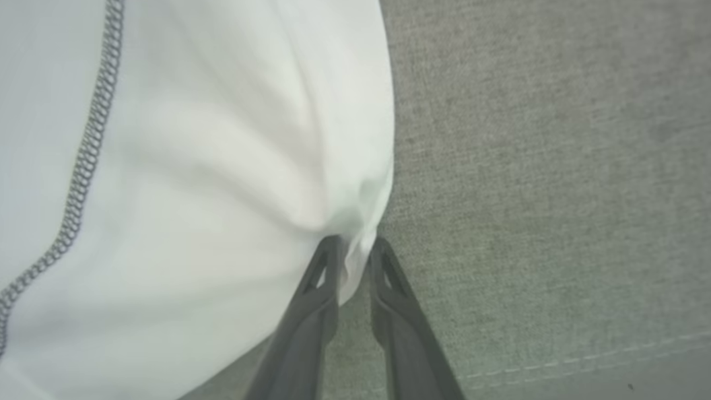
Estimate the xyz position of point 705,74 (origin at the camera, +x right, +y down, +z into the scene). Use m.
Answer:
(0.099, -0.036, 0.095)

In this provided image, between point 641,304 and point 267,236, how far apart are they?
0.110 meters

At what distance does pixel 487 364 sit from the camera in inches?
3.87

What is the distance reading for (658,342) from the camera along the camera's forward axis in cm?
9.5

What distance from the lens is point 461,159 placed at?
10.0 centimetres

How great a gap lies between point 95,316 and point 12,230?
0.043 metres

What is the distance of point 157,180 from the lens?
10.2cm

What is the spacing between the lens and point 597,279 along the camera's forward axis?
9.6 centimetres

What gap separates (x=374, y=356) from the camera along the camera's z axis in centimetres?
10.1

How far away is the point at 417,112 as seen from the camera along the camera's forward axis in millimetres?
100

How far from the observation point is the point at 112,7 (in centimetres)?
10.3

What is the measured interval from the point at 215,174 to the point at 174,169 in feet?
0.047

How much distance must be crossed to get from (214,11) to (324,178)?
0.190ft

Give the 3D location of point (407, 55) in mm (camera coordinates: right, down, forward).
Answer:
(15, -42, 100)

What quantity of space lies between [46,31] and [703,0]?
0.204 meters

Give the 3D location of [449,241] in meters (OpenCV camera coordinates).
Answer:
(0.028, 0.013, 0.100)

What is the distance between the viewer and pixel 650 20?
9.7cm

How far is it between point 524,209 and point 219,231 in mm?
91
